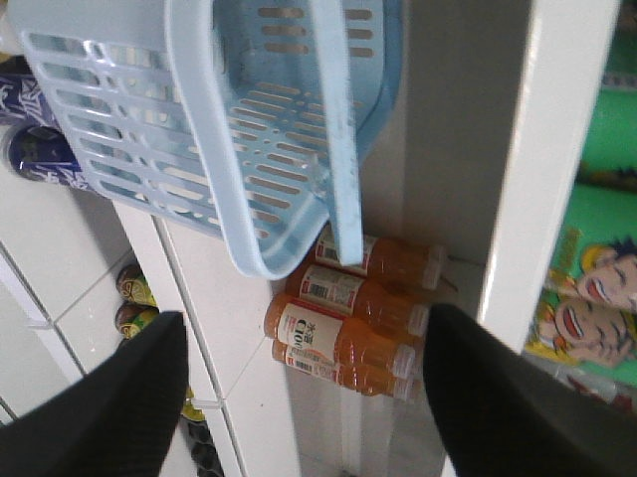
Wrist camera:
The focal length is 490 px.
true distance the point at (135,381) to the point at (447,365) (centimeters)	6.2
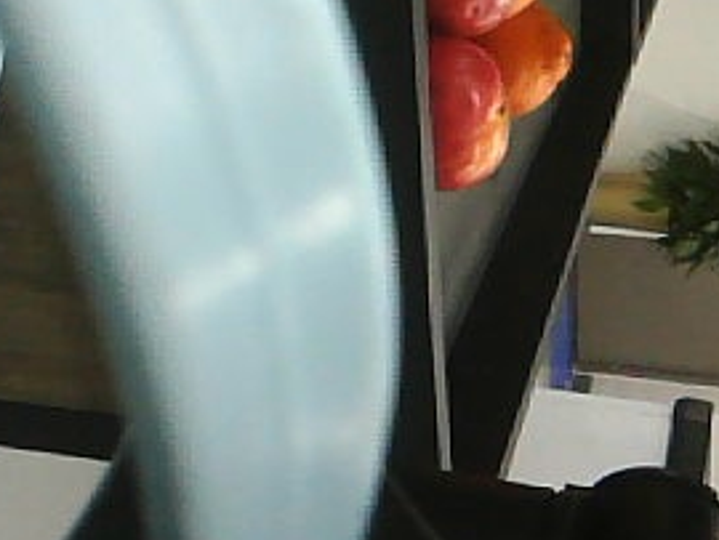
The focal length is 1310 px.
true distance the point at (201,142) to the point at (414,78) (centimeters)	68.5
